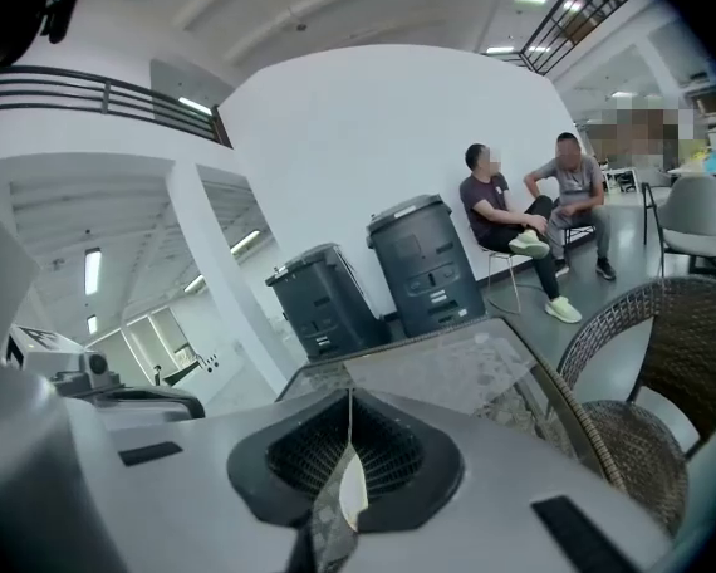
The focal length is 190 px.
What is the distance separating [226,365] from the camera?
3233 mm

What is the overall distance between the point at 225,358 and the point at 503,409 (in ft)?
14.681

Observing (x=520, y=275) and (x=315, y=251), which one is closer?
(x=315, y=251)

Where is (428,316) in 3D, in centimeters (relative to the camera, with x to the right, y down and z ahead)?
(49.1, 20.1, 126.6)

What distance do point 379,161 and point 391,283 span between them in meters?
1.305

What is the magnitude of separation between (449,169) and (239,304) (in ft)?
7.406

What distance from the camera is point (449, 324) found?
4.118 feet

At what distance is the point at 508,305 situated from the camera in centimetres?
140.7

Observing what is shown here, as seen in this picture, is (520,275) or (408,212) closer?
(408,212)

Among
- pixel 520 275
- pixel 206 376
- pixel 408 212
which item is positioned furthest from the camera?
pixel 206 376

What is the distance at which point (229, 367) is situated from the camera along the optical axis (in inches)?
127.69

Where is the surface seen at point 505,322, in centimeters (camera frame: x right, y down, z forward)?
(33.2, 7.6, 36.4)

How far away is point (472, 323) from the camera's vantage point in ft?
1.386

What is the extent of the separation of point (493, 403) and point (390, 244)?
1.080m

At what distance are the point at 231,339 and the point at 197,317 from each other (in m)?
1.409

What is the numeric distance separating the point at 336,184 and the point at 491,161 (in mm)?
1450

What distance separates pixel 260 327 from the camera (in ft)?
4.700

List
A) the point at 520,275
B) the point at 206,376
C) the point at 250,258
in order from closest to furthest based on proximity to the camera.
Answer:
the point at 520,275
the point at 206,376
the point at 250,258

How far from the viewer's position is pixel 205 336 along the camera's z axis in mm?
4905

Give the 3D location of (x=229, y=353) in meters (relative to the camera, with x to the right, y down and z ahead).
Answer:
(-2.740, 1.414, 3.415)

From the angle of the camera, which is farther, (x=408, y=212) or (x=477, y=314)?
(x=477, y=314)

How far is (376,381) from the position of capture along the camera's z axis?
0.408m

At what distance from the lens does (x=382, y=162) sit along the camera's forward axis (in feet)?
5.698
